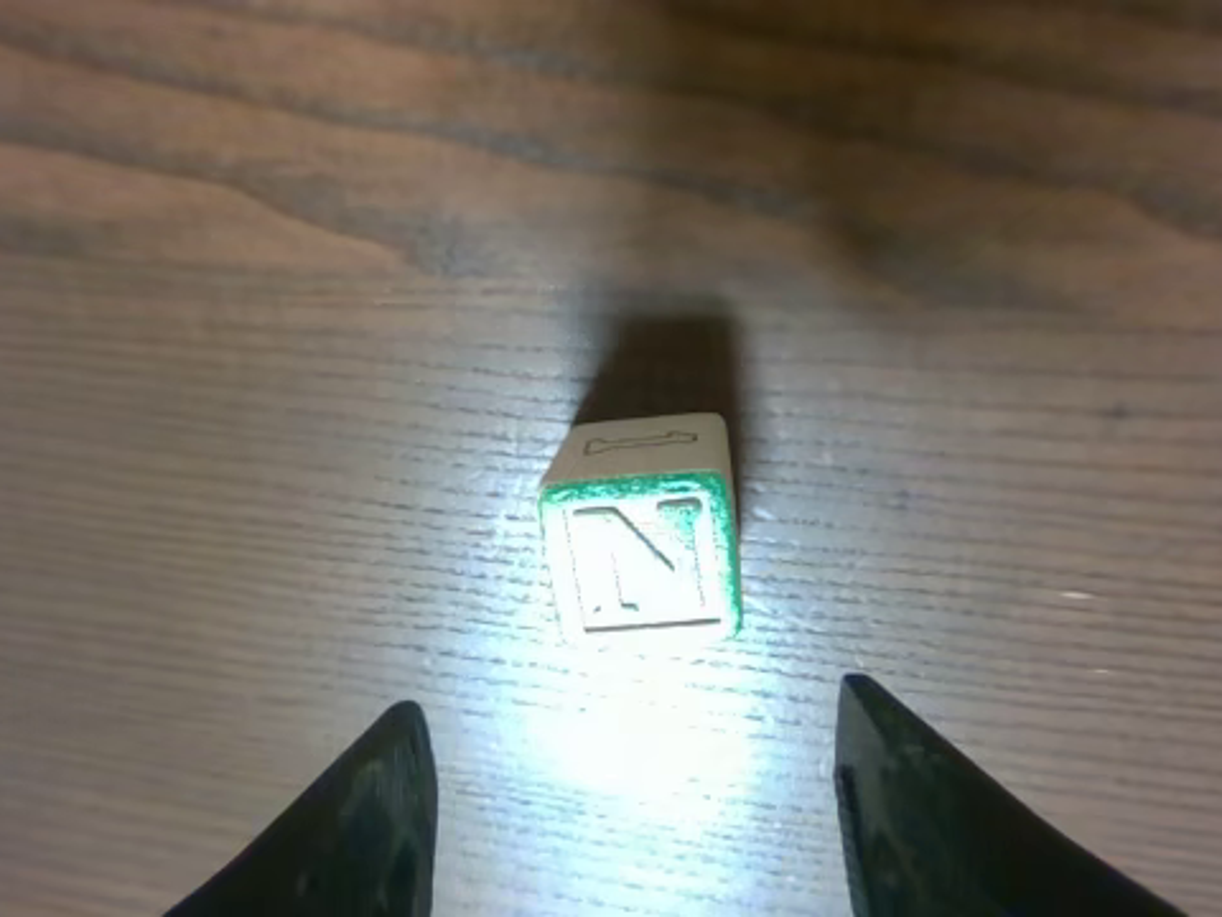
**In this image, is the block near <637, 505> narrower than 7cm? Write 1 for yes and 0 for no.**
1

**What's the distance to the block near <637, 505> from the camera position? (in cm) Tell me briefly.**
Roughly 12.7cm from the viewpoint.

